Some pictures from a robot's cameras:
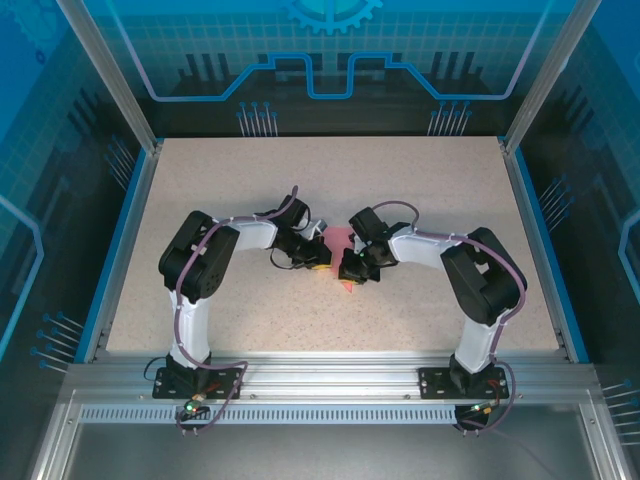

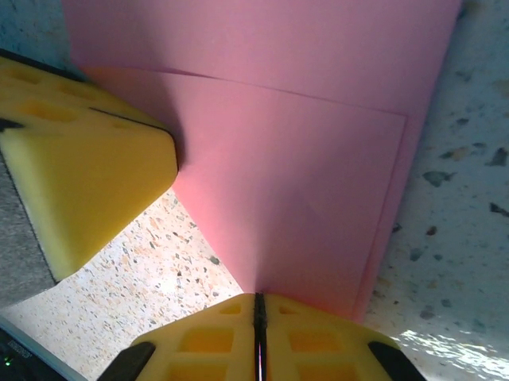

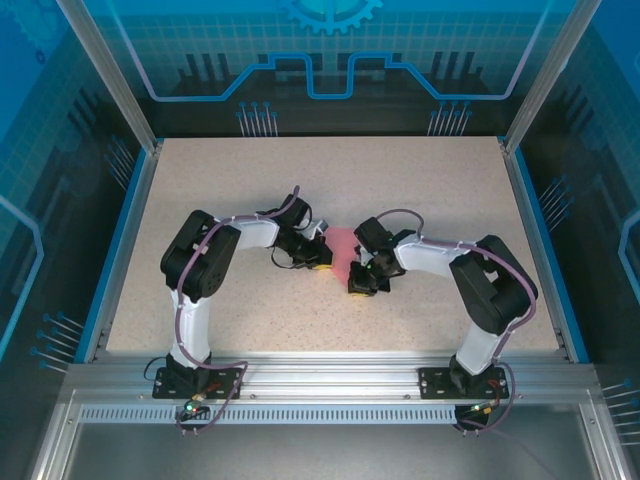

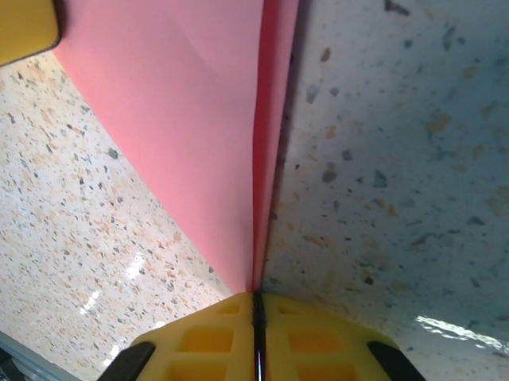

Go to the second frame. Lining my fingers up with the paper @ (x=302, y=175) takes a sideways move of 1.0 centimetres to the right.
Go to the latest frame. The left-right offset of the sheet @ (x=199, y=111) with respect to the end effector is 1.4 centimetres to the left.
